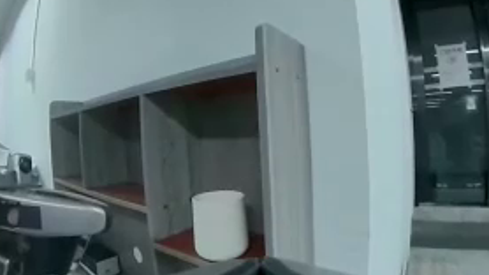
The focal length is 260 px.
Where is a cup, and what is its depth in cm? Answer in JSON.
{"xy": [218, 224], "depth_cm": 39.4}
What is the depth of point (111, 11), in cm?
81.2
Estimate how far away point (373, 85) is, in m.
0.450
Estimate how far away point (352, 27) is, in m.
0.389
